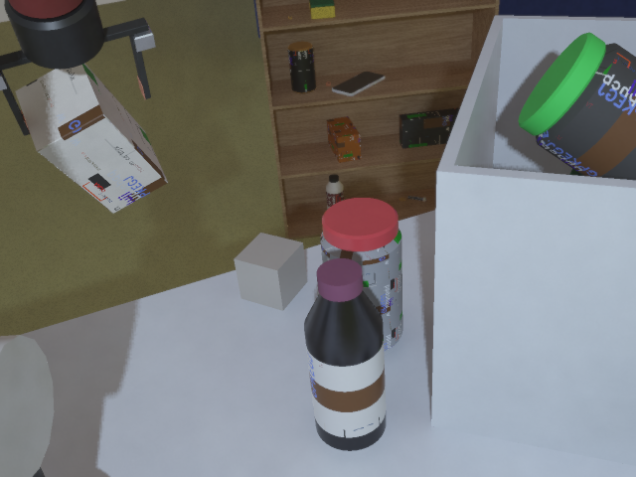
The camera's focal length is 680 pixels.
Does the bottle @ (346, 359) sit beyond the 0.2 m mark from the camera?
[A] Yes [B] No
A
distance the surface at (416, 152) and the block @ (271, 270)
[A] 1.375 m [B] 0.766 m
A
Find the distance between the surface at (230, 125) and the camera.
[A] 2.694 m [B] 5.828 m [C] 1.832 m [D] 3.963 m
A
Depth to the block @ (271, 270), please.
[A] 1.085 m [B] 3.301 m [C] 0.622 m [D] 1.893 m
C
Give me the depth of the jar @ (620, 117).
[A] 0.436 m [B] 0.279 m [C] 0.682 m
A
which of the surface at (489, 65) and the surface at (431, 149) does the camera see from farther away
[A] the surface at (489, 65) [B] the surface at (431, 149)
B
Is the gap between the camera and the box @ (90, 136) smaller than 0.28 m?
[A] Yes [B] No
B
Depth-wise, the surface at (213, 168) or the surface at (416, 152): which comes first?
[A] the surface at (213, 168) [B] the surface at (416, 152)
B
